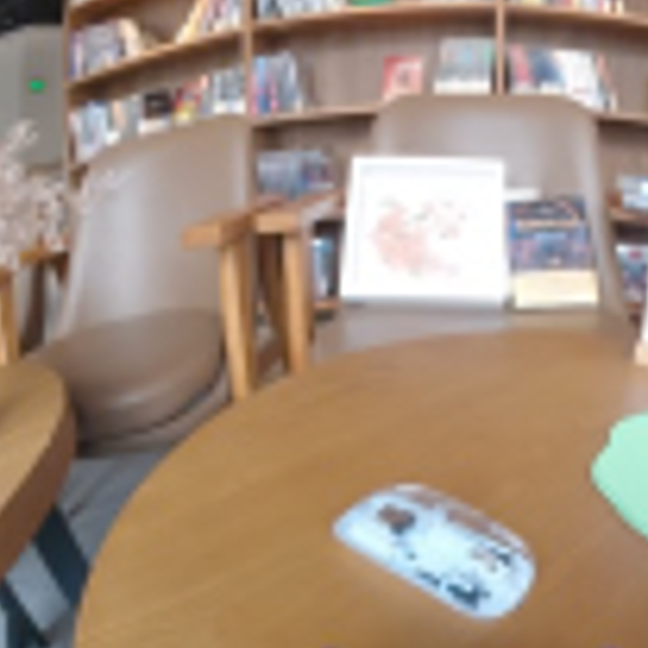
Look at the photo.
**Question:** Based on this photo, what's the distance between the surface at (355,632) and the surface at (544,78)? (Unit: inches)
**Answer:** around 74.7 inches

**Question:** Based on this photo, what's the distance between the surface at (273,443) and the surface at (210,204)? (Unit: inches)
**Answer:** around 33.2 inches

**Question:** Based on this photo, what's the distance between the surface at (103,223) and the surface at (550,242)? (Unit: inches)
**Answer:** around 38.1 inches

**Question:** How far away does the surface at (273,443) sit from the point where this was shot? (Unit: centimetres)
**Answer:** around 41.3 centimetres

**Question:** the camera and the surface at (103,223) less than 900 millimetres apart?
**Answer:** no

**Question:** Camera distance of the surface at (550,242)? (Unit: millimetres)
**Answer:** around 933 millimetres

